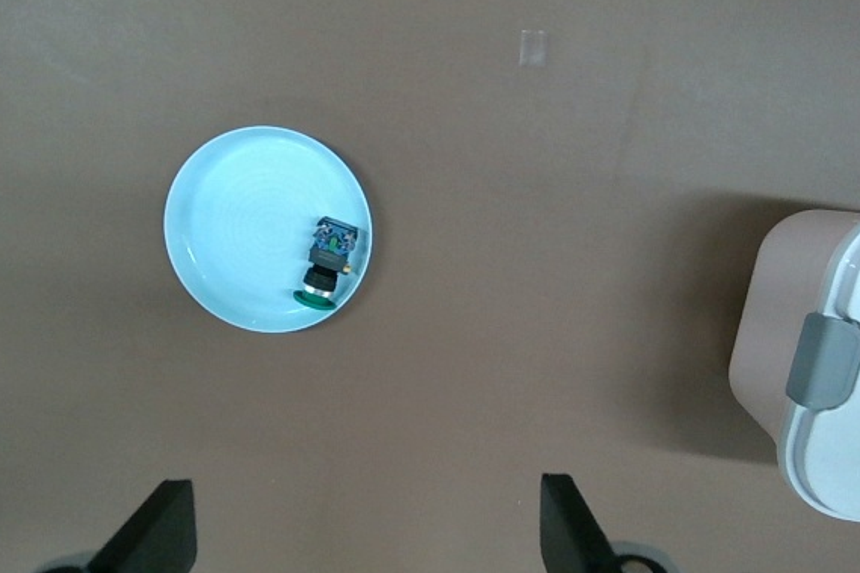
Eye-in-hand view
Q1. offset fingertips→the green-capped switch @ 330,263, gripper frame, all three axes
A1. 5.7 cm to the left; 3.3 cm up; 34.4 cm forward

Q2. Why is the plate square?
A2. It isn't; the plate is round.

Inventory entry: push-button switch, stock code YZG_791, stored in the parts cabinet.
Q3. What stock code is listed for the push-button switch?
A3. The listed stock code is YZG_791.

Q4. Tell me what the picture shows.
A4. It looks down on a brown surface with a round light blue plate holding a small switch, a pale container with a grey clasp on the right, and two dark gripper fingers at the bottom.

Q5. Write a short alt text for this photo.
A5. A push-button switch with a green cap lies on a light blue plate, with part of a lidded container at the right edge.

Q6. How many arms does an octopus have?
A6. An octopus has eight arms.

